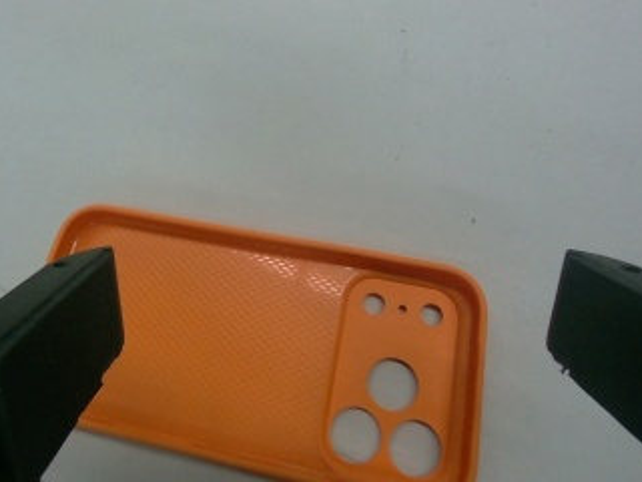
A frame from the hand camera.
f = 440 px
Does the gap between the lens and point column 518, row 23 exceed 0.33 m? (Y/N)
Answer: N.
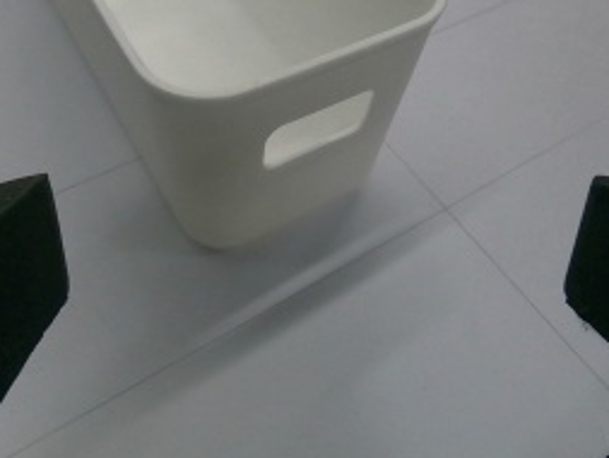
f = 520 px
Does the gap between the lens and point column 424, row 285 exceed 0.1 m? (Y/N)
Answer: Y.
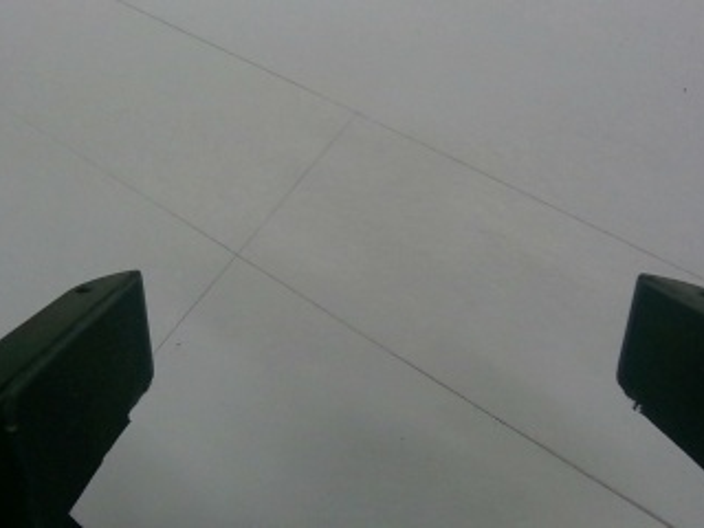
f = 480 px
Does the gap between the lens and point column 12, row 416 exceed 0.1 m? (Y/N)
Answer: N.
